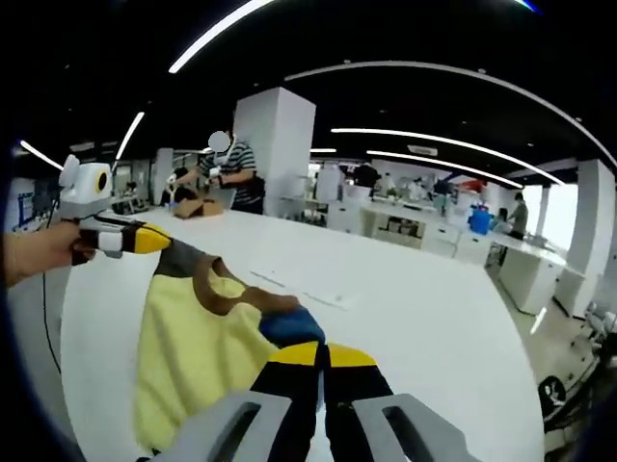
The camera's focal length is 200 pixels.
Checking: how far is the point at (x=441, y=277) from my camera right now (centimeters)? About 59.1 cm.
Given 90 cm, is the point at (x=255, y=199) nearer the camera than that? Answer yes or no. No.
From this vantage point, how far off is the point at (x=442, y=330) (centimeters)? About 34.3 cm.
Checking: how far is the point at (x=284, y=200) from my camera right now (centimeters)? About 300.2 cm.
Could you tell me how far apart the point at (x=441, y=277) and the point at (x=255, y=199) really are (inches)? About 57.2 in.
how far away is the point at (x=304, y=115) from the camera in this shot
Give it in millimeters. About 3001 mm.
